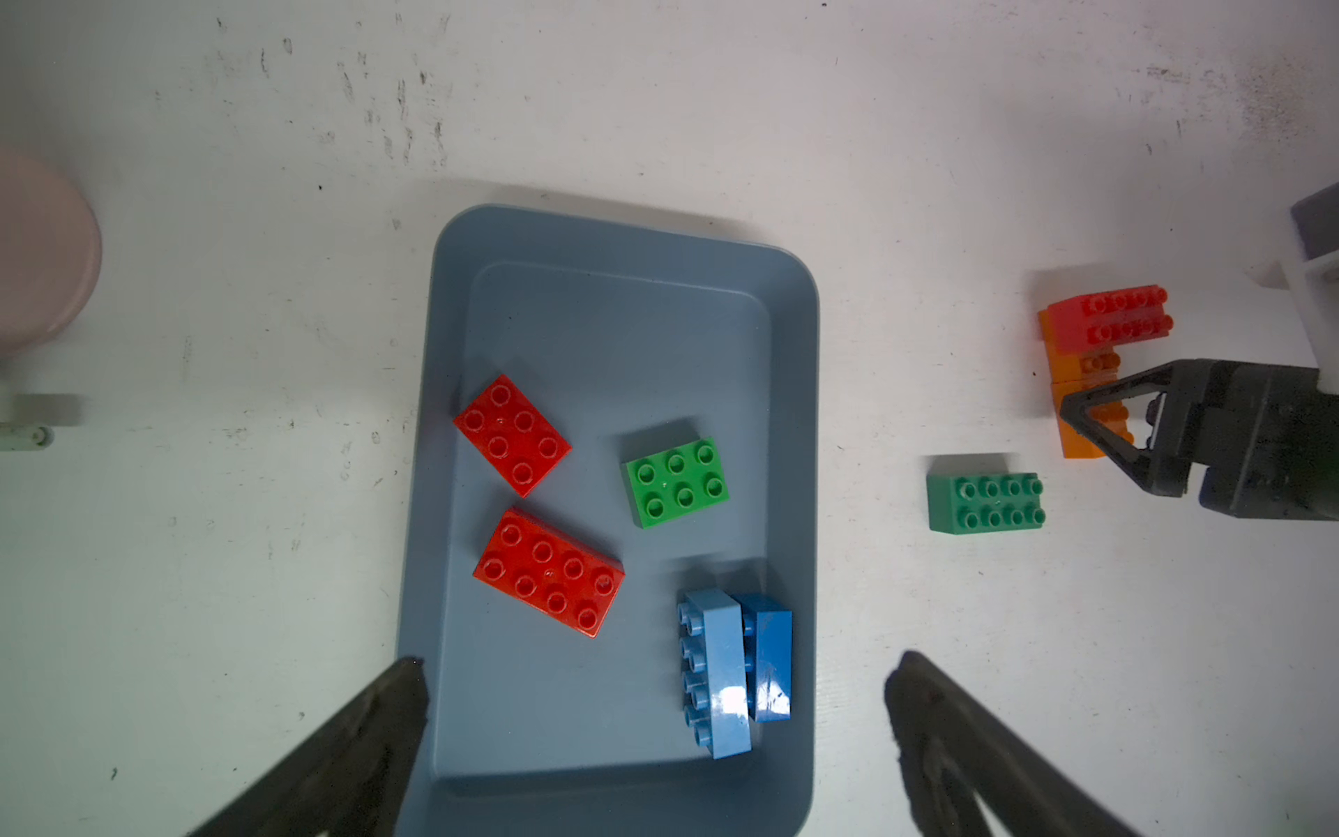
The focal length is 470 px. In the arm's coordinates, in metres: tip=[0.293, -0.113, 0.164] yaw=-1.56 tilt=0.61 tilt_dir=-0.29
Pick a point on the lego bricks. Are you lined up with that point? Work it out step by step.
Lego bricks: at (549, 571)
Going straight down, the gripper lands at: (605, 556)
Gap right in the image: about -0.025 m
Gap up in the image: about -0.006 m
Image right, in the arm's axes = (cos(yaw), sin(yaw)) = (cos(-1.56), sin(-1.56)) = (0.011, -1.000)
Image up, in the arm's axes = (-sin(yaw), cos(yaw)) = (1.000, 0.011)
Move = gap right * image right + gap up * image up = -0.025 * (0.011, -1.000) + (-0.006) * (1.000, 0.011) = (-0.006, 0.025) m
New position = tip + move = (0.293, -0.113) + (-0.006, 0.025) = (0.287, -0.088) m
Distance to move = sqrt((-0.006)^2 + 0.025^2) = 0.026 m
Lined up (within 0.02 m)? 0.026 >= 0.02, so no
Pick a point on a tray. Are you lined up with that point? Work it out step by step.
Tray: at (615, 303)
Going straight down, the gripper lands at: (605, 556)
Gap right in the image: about 0.006 m
Gap up in the image: about 0.123 m
Image right, in the arm's axes = (cos(yaw), sin(yaw)) = (cos(-1.56), sin(-1.56)) = (0.011, -1.000)
Image up, in the arm's axes = (-sin(yaw), cos(yaw)) = (1.000, 0.011)
Move = gap right * image right + gap up * image up = 0.006 * (0.011, -1.000) + 0.123 * (1.000, 0.011) = (0.123, -0.005) m
New position = tip + move = (0.293, -0.113) + (0.123, -0.005) = (0.416, -0.118) m
Distance to move = sqrt(0.123^2 + (-0.005)^2) = 0.123 m
Lined up (within 0.02 m)? 0.123 >= 0.02, so no
